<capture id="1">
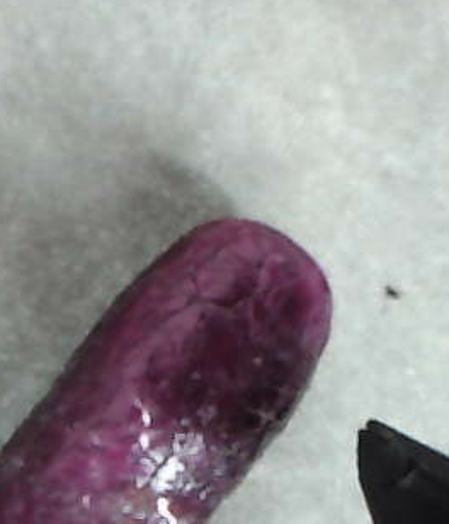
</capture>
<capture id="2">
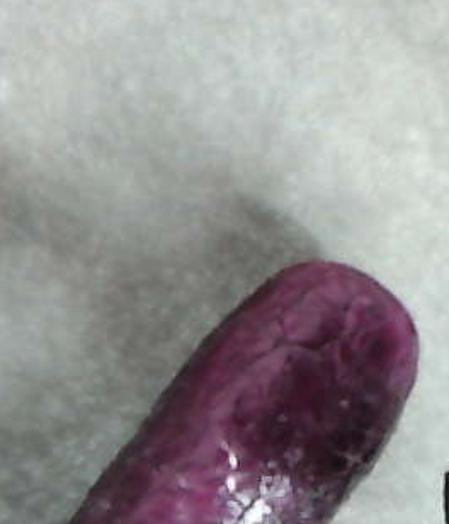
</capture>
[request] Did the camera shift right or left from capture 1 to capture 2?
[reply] left
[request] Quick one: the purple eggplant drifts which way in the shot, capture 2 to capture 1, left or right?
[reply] left
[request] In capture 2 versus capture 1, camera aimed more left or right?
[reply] left
